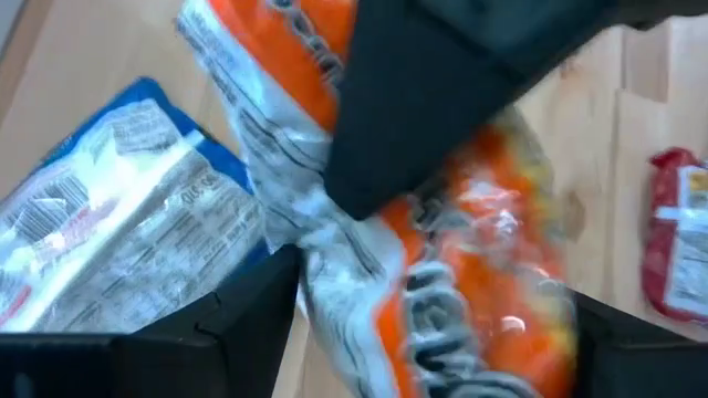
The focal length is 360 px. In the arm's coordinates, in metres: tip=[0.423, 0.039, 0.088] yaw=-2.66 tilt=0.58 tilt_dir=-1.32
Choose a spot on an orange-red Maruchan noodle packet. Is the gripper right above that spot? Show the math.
Orange-red Maruchan noodle packet: at (476, 254)
Spot straight below the gripper: (389, 264)
Gap right in the picture ~ 0.006 m
Gap up in the picture ~ 0.000 m
Picture right, in the arm's axes = (cos(yaw), sin(yaw)) = (cos(-2.66), sin(-2.66)) = (-0.886, -0.463)
Picture up, in the arm's axes = (-sin(yaw), cos(yaw)) = (0.463, -0.886)
Move = gap right * picture right + gap up * picture up = 0.006 * (-0.886, -0.463) + 0.000 * (0.463, -0.886) = (-0.005, -0.003) m
Goal = tip + move = (0.423, 0.039) + (-0.005, -0.003) = (0.418, 0.036) m
Distance to move = sqrt((-0.005)**2 + (-0.003)**2) = 0.006 m
Lined up (within 0.02 m)? 0.006 < 0.02, so yes
